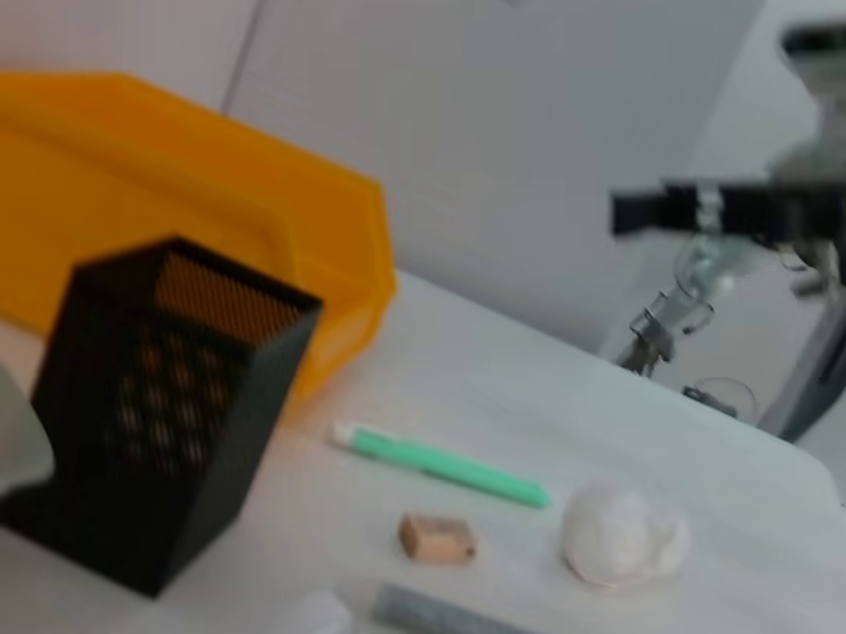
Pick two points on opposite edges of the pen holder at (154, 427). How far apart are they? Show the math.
True span ≈ 13.0 cm
Opposite edges: (85, 566), (213, 252)
Span in pixels = √((213 − 85)² + (566 − 252)²) = 339 px
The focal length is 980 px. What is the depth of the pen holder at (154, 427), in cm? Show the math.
Distance = focal length × true span / span in pixels = 980 × 13.0 / 339 = 37.6 cm
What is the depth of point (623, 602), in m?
0.486
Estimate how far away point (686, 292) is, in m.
2.099
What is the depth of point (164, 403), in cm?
34.7
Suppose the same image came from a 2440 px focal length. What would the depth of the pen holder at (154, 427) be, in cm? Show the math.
Distance = focal length × true span / span in pixels = 2440 × 13.0 / 339 = 93.6 cm
